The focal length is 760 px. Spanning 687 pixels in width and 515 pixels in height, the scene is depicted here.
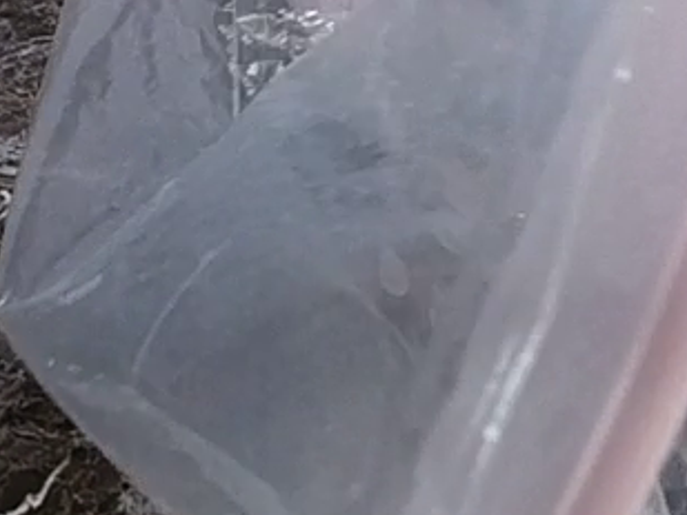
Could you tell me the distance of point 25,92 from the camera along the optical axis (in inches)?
12.01

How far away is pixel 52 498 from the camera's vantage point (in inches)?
9.58

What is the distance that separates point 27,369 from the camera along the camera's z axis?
25.8cm

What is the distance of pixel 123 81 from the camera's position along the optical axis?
23.4 centimetres

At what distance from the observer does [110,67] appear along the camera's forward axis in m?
0.235

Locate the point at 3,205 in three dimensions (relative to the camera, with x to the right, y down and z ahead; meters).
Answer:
(-0.133, -0.022, 0.279)

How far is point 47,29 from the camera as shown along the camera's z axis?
325 mm

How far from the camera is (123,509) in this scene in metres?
0.258

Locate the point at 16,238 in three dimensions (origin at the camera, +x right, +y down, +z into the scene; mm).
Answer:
(-123, -9, 269)

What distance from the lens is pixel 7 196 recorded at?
0.281m

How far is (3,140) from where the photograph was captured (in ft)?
0.947
